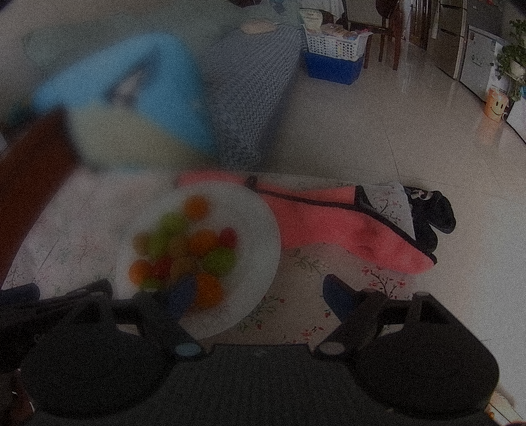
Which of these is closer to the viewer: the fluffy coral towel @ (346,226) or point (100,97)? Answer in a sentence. Of point (100,97) and the fluffy coral towel @ (346,226), the one nearer the lens is the fluffy coral towel @ (346,226).
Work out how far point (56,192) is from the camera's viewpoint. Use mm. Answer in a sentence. Looking through the camera, point (56,192) is about 373 mm away.
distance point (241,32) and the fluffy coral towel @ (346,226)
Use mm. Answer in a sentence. The vector from point (241,32) to the fluffy coral towel @ (346,226) has a length of 1570 mm.
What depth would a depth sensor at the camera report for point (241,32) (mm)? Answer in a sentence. In camera coordinates, point (241,32) has a depth of 1223 mm.
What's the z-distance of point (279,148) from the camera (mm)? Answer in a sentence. From the viewpoint of this photo, point (279,148) is 986 mm away.
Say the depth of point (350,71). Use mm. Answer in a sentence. Point (350,71) sits 1325 mm from the camera.
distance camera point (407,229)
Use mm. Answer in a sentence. The distance from the camera to point (407,229) is 284 mm.
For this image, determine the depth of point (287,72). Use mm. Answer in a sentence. The z-distance from the camera to point (287,72) is 1009 mm.
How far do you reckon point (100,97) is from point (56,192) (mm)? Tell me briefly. Straight-line distance, point (100,97) to point (56,192): 222 mm.
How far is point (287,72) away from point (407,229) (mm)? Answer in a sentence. Point (287,72) and point (407,229) are 1022 mm apart.
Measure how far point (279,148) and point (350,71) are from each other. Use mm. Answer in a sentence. The direct distance between point (279,148) and point (350,71) works out to 927 mm.
